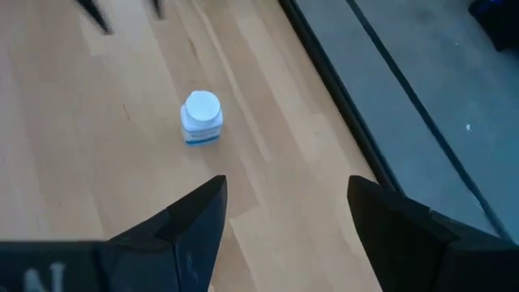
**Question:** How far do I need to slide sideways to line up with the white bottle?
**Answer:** 7.8 centimetres to the left

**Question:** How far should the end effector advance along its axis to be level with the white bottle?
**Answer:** ~20.0 centimetres

